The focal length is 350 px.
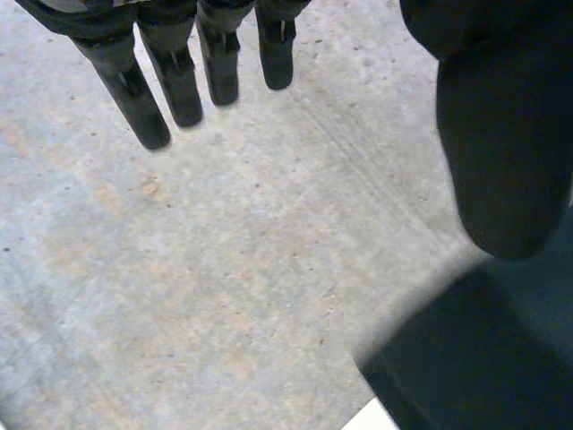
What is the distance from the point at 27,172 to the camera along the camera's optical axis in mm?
478

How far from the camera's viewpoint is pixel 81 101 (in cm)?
49.3

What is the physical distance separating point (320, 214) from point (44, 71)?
0.442 m

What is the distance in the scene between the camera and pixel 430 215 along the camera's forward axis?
49.9 cm

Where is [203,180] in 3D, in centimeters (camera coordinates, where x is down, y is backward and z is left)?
(-5.2, -48.8, 11.6)

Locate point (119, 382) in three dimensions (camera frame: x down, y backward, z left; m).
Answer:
(0.214, -0.452, 0.218)

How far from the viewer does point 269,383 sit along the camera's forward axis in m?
0.461

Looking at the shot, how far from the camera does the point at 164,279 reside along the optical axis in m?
0.470

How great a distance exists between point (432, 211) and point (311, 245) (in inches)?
7.14

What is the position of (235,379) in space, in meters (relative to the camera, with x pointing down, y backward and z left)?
(0.212, -0.459, 0.069)

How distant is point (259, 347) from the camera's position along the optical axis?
1.527 feet

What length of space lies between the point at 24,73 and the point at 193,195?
0.982ft

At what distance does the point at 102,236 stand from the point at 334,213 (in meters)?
0.317

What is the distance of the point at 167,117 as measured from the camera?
0.497 m

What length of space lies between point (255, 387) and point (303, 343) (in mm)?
84

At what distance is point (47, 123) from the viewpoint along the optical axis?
48.7cm

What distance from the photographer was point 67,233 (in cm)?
47.1

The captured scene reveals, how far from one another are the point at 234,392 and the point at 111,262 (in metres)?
0.237
